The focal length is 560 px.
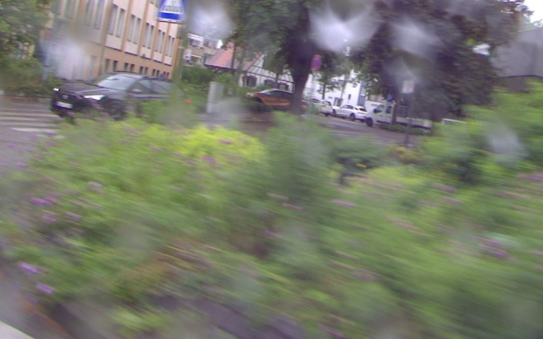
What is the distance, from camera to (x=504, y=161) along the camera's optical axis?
4311 millimetres

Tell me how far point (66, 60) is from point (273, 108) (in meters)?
11.9

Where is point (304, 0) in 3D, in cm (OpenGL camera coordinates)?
(163, 805, -2752)

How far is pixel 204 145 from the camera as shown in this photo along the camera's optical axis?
8270 millimetres

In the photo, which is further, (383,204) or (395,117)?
(395,117)

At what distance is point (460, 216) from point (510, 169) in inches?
28.4

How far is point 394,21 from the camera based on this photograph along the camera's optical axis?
498 inches

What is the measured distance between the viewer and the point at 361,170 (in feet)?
25.0

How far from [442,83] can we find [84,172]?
9527 millimetres

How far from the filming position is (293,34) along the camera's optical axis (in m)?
33.3

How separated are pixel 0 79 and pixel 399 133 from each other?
28.6m

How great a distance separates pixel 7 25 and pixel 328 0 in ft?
44.2

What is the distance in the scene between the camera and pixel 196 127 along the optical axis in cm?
978

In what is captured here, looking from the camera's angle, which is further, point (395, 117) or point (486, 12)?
point (395, 117)

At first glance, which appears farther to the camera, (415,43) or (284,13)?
(284,13)

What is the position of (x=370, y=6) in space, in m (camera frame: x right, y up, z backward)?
(2.36, 3.73, -12.97)

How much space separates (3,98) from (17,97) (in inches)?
20.4

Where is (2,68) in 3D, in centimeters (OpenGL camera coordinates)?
(-955, 358, -2210)

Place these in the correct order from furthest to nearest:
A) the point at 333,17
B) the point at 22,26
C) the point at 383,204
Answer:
1. the point at 333,17
2. the point at 22,26
3. the point at 383,204

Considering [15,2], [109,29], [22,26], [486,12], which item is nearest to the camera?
[486,12]

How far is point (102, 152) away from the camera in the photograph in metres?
6.72

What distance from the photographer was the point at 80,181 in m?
5.72

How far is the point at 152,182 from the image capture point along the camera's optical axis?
16.5 feet
